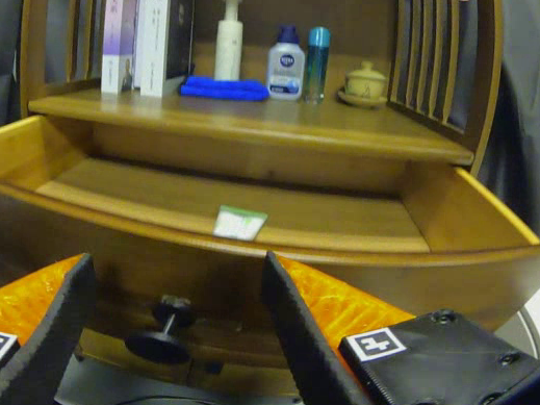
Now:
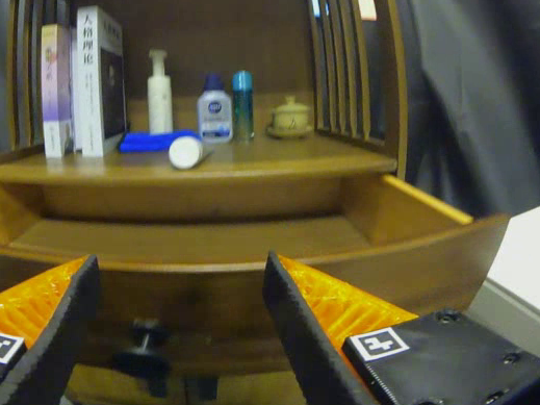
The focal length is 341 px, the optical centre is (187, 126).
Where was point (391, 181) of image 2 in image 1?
[464, 176]
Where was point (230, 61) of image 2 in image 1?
[308, 17]
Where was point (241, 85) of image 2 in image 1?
[318, 42]
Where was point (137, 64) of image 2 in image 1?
[209, 6]
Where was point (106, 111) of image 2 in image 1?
[171, 51]
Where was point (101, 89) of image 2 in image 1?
[168, 26]
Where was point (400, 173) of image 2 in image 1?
[474, 168]
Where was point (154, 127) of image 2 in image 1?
[219, 72]
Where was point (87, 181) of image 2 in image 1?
[141, 123]
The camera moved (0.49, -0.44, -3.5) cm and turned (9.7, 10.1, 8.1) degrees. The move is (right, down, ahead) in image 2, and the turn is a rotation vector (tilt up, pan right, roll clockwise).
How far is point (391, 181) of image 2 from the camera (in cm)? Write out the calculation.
Same point in image 1: (464, 176)
Lens distortion: too large to triangulate
Depth ≈ 34.0 cm
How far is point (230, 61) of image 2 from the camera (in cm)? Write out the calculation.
Same point in image 1: (308, 17)
Lens distortion: too large to triangulate
Depth ≈ 72.5 cm
